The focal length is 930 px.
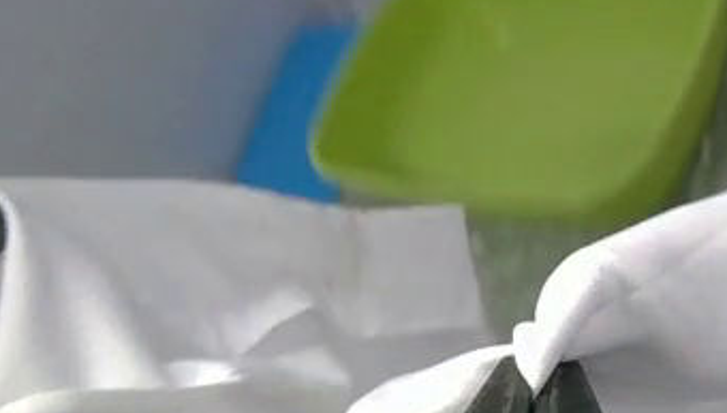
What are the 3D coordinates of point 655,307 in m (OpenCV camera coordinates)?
(0.047, 0.016, 0.144)

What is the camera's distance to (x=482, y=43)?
0.907m

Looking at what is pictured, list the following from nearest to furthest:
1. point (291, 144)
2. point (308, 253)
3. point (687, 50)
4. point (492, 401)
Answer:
point (492, 401) < point (308, 253) < point (687, 50) < point (291, 144)

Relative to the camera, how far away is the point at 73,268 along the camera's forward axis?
1.179 ft

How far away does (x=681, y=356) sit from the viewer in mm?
148

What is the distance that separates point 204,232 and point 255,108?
0.660m

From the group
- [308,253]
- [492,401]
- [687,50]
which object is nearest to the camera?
[492,401]

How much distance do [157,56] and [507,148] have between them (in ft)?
1.207

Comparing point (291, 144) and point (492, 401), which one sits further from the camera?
point (291, 144)

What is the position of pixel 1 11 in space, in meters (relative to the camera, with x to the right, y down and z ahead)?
(-0.293, -0.160, 0.871)

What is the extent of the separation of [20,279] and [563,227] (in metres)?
0.469

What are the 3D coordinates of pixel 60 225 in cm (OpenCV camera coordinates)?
(-10.6, 0.8, 37.0)

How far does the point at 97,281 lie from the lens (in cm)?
36.2

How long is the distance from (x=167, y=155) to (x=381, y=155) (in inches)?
8.97

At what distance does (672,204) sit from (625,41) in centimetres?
18.5

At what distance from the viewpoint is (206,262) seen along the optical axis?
1.317 ft

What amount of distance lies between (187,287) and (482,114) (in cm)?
52.1

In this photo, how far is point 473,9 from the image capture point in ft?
2.997

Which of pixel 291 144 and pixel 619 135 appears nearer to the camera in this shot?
pixel 619 135

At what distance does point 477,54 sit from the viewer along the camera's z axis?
90.5 cm

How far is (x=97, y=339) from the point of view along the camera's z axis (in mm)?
347

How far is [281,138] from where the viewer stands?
102.0cm

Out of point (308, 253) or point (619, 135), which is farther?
point (619, 135)
